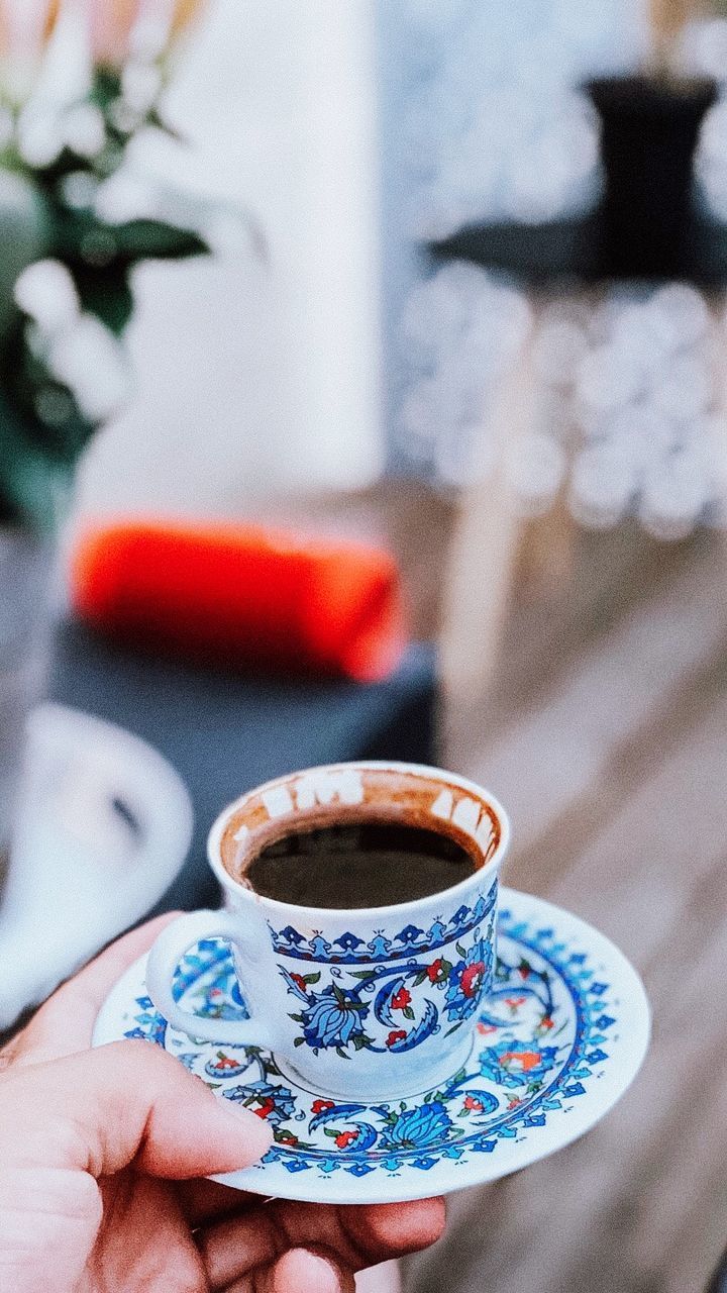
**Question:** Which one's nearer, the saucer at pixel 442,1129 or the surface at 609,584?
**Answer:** Of the two, the saucer at pixel 442,1129 and the surface at 609,584, the one nearest the camera is the saucer at pixel 442,1129.

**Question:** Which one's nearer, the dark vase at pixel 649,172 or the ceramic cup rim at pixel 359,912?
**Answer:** Of the two, the dark vase at pixel 649,172 and the ceramic cup rim at pixel 359,912, the one nearest the camera is the ceramic cup rim.

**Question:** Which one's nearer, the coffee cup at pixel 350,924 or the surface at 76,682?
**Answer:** Of the two, the coffee cup at pixel 350,924 and the surface at 76,682, the one nearest the camera is the coffee cup at pixel 350,924.

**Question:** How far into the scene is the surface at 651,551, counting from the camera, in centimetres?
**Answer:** The estimated depth of the surface at 651,551 from the camera is 148.6 cm.

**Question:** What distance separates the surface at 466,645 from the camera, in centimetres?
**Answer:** The z-distance from the camera to the surface at 466,645 is 128.6 cm.

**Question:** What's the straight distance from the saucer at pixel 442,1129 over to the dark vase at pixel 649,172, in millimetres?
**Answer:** Going straight from the saucer at pixel 442,1129 to the dark vase at pixel 649,172 covers 954 mm.

